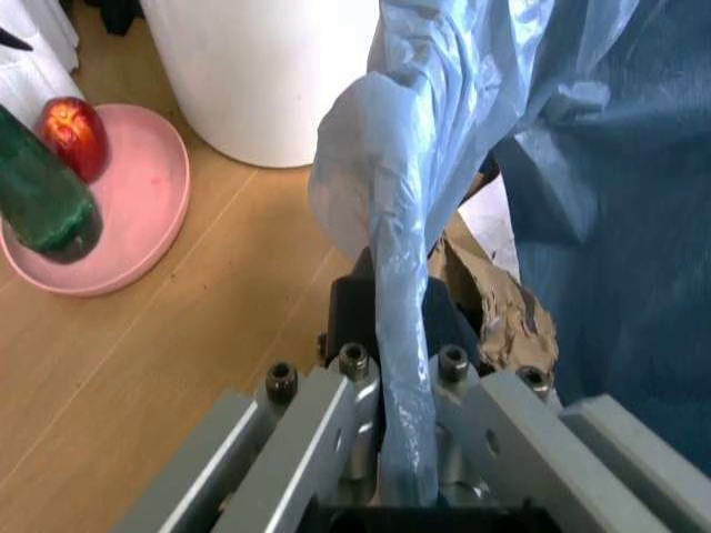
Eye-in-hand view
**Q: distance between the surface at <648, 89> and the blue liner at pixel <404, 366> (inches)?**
They're about 6.3 in apart.

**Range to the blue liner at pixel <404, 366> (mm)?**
Its depth is about 93 mm.

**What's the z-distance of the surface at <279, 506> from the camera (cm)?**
I'd estimate 6.1 cm.

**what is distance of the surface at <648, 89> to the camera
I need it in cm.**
Around 16.2 cm.

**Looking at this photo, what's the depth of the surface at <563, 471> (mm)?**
The surface at <563, 471> sits about 63 mm away.

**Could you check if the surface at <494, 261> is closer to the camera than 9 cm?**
nope

